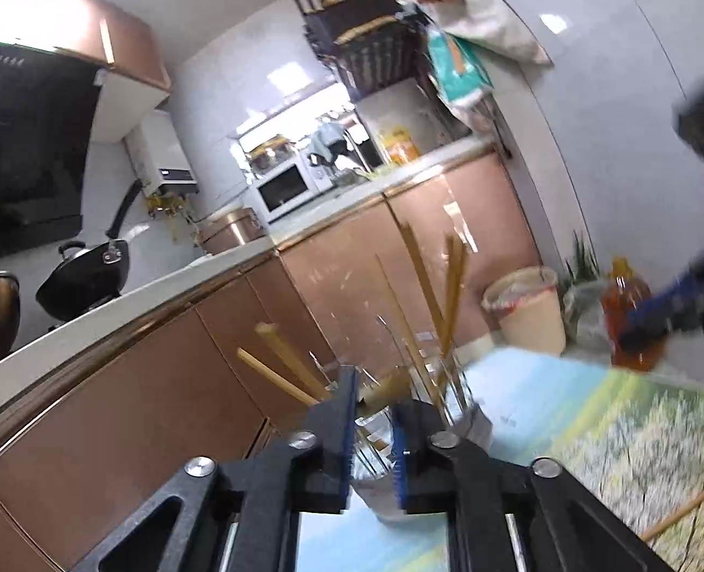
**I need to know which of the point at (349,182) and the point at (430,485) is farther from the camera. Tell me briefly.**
The point at (349,182) lies farther out.

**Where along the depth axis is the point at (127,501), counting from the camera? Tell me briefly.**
Roughly 30.0 cm.

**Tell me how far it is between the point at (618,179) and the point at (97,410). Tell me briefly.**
About 117.5 cm apart.

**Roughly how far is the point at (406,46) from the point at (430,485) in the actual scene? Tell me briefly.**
They're about 146.1 cm apart.

